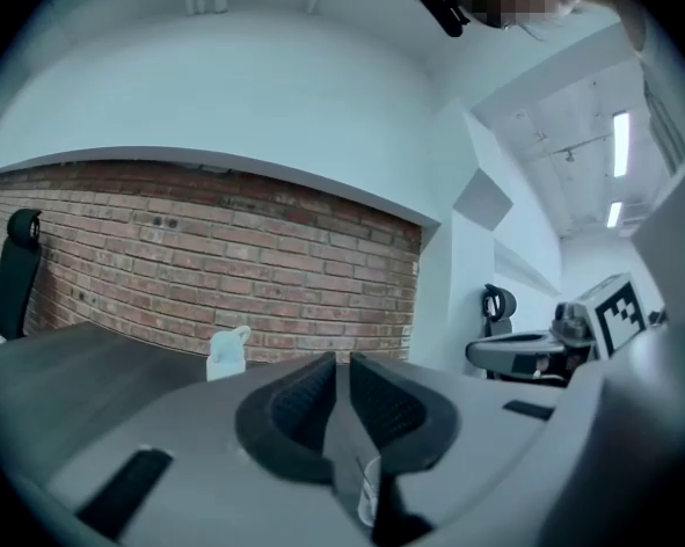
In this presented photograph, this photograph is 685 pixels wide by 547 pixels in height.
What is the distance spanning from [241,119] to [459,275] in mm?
1011

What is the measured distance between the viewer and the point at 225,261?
53.0 cm

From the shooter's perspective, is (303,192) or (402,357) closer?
(303,192)

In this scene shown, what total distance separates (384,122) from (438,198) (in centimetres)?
43.3

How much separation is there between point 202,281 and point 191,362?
0.269 m

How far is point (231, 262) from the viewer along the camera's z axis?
538 millimetres

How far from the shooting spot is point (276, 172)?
0.508 metres

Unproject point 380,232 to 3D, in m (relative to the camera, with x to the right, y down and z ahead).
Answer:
(0.169, -0.182, 0.751)

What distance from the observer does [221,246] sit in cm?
52.6

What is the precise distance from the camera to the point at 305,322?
0.623 metres

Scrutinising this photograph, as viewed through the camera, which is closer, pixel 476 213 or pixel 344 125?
pixel 344 125

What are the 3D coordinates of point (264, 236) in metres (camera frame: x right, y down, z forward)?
(-0.274, -0.128, 0.580)

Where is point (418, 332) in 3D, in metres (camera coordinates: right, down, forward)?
(0.355, 0.275, 0.757)

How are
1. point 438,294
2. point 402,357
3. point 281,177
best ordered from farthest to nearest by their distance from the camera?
1. point 402,357
2. point 438,294
3. point 281,177

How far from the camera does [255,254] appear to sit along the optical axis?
0.568 m

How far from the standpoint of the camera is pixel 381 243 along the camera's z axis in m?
0.752

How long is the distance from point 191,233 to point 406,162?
2.895ft

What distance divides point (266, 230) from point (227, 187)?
0.220m

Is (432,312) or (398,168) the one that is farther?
(432,312)

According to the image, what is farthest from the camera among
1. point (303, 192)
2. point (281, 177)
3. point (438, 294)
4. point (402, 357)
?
point (402, 357)

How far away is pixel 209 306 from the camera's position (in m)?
0.507

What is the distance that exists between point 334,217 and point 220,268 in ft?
1.503

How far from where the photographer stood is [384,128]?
2.039ft
